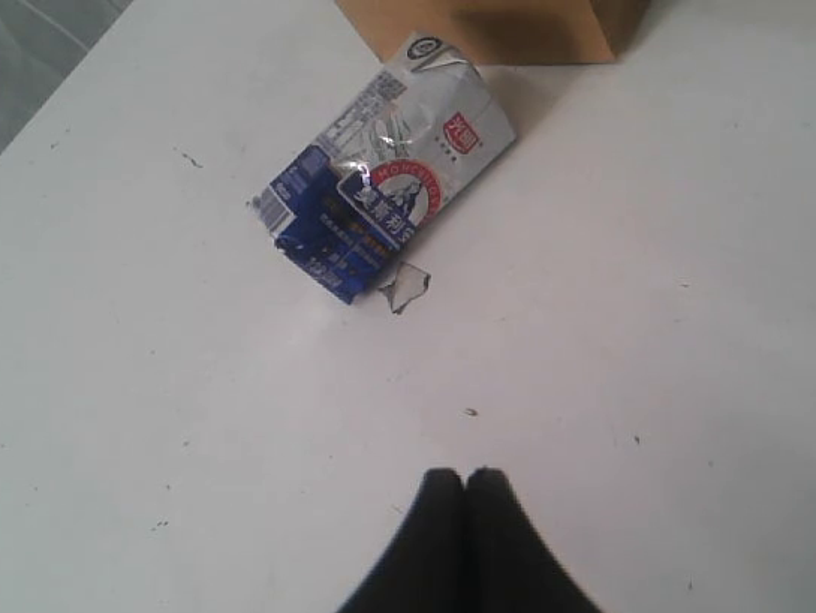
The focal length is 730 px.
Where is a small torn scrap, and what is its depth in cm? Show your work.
Pixel: (412, 284)
Opposite edges: (389, 305), (420, 270)
Size in pixels = √((420 − 389)² + (305 − 270)²) = 47 px
Actual size ≈ 1.8 cm
Distance from the camera = focal length × actual size / size in pixels = 730 × 1.8 / 47 = 28.0 cm
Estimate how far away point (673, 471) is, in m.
0.20
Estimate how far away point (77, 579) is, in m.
0.30
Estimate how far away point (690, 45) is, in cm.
27.3
